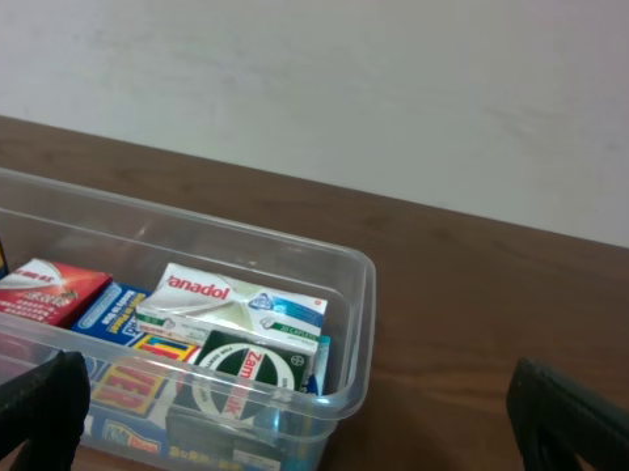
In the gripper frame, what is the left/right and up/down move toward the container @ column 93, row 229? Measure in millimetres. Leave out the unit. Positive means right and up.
-158, -61
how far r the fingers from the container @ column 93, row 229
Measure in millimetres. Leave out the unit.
280
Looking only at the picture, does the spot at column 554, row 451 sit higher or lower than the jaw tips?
lower
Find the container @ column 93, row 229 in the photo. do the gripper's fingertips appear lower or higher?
lower
